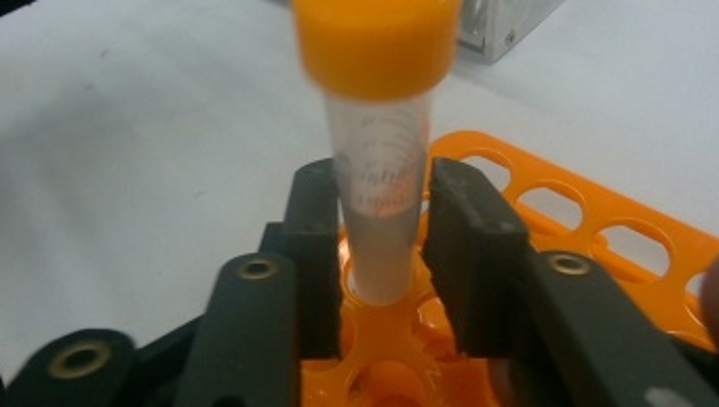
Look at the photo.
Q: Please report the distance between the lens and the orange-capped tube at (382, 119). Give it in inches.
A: about 2.2 in
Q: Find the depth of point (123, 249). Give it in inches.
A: about 8.1 in
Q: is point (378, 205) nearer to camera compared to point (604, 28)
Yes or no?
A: yes
